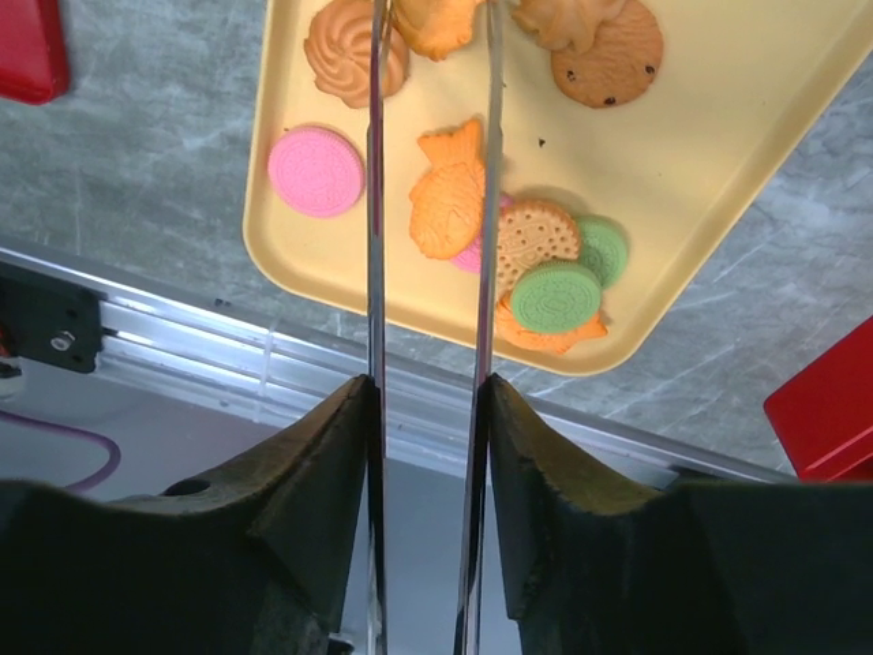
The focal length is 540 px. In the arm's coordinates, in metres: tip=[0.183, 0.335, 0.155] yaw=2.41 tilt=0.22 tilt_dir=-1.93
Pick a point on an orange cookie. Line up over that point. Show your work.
Orange cookie: pixel (446, 197)
Going straight down, the gripper lands at: (459, 205)
Offset right in the image ≈ -0.006 m
Offset up in the image ≈ 0.004 m
Image right, in the arm's axes = (cos(yaw), sin(yaw)) = (cos(2.41), sin(2.41)) = (-0.744, 0.668)
Image up, in the arm's axes = (-sin(yaw), cos(yaw)) = (-0.668, -0.744)
Move = offset right · image right + offset up · image up = -0.006 · (-0.744, 0.668) + 0.004 · (-0.668, -0.744) = (0.002, -0.007) m
New position = tip + move = (0.183, 0.335) + (0.002, -0.007) = (0.185, 0.328) m
Distance to move = √(0.002² + (-0.007)²) = 0.007 m
Lined up to begin with (within 0.02 m)? 0.007 < 0.02, so yes
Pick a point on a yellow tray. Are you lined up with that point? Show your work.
Yellow tray: pixel (674, 163)
Going straight down, the gripper lands at: (459, 205)
Offset right in the image ≈ 0.096 m
Offset up in the image ≈ 0.014 m
Image right, in the arm's axes = (cos(yaw), sin(yaw)) = (cos(2.41), sin(2.41)) = (-0.744, 0.668)
Image up, in the arm's axes = (-sin(yaw), cos(yaw)) = (-0.668, -0.744)
Move = offset right · image right + offset up · image up = 0.096 · (-0.744, 0.668) + 0.014 · (-0.668, -0.744) = (-0.081, 0.054) m
New position = tip + move = (0.183, 0.335) + (-0.081, 0.054) = (0.102, 0.389) m
Distance to move = √((-0.081)² + 0.054²) = 0.097 m
Lined up (within 0.02 m)? 0.097 ≥ 0.02, so no
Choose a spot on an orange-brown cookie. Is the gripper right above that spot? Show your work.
Orange-brown cookie: pixel (607, 75)
Going straight down, the gripper lands at: (459, 205)
Offset right in the image ≈ 0.059 m
Offset up in the image ≈ 0.053 m
Image right, in the arm's axes = (cos(yaw), sin(yaw)) = (cos(2.41), sin(2.41)) = (-0.744, 0.668)
Image up, in the arm's axes = (-sin(yaw), cos(yaw)) = (-0.668, -0.744)
Move = offset right · image right + offset up · image up = 0.059 · (-0.744, 0.668) + 0.053 · (-0.668, -0.744) = (-0.079, 0.000) m
New position = tip + move = (0.183, 0.335) + (-0.079, 0.000) = (0.104, 0.335) m
Distance to move = √((-0.079)² + 0.000²) = 0.079 m
Lined up (within 0.02 m)? 0.079 ≥ 0.02, so no
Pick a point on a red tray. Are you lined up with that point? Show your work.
Red tray: pixel (34, 74)
Going straight down, the gripper lands at: (459, 205)
Offset right in the image ≈ -0.190 m
Offset up in the image ≈ 0.050 m
Image right, in the arm's axes = (cos(yaw), sin(yaw)) = (cos(2.41), sin(2.41)) = (-0.744, 0.668)
Image up, in the arm's axes = (-sin(yaw), cos(yaw)) = (-0.668, -0.744)
Move = offset right · image right + offset up · image up = -0.190 · (-0.744, 0.668) + 0.050 · (-0.668, -0.744) = (0.108, -0.164) m
New position = tip + move = (0.183, 0.335) + (0.108, -0.164) = (0.291, 0.171) m
Distance to move = √(0.108² + (-0.164)²) = 0.196 m
Lined up (within 0.02 m)? 0.196 ≥ 0.02, so no
